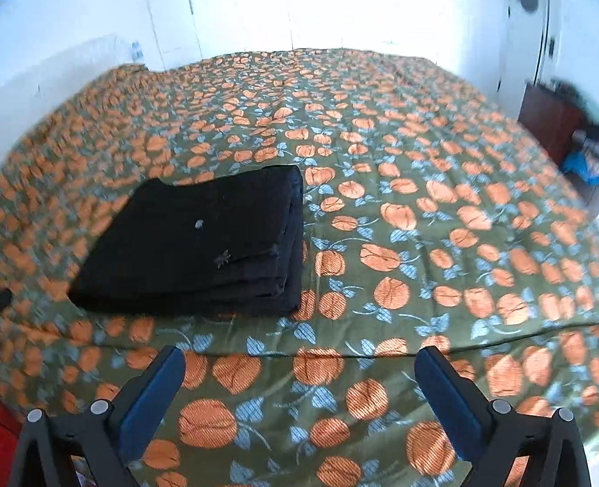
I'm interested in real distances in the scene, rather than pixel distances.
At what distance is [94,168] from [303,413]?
73.3 centimetres

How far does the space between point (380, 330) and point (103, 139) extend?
0.936 meters

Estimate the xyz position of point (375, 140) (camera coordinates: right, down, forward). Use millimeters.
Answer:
(133, -185, 446)

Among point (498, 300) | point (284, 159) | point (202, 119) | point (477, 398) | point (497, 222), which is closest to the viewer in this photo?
point (477, 398)

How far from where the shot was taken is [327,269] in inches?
10.93

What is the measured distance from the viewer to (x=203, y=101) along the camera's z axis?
71.2 centimetres

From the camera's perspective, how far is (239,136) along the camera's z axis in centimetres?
50.1

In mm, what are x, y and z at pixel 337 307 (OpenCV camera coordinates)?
(36, 60, 250)

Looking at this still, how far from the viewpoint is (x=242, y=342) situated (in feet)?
0.761

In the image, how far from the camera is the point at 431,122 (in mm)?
507

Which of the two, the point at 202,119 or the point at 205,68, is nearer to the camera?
the point at 202,119

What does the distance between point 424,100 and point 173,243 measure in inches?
27.17

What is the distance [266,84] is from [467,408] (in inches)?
35.61

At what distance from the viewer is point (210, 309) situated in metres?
0.246

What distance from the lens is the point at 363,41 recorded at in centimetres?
135.0

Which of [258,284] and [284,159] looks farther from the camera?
[284,159]

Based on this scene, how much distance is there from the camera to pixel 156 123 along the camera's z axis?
65.5cm

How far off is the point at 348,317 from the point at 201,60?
1.565 metres

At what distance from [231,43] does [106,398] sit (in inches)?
64.63

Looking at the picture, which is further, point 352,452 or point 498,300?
point 498,300

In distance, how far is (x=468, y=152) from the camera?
0.419 metres

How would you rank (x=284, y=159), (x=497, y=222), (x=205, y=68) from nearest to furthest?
(x=497, y=222) → (x=284, y=159) → (x=205, y=68)

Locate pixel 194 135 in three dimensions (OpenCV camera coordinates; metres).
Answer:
(-0.232, -0.245, 0.543)
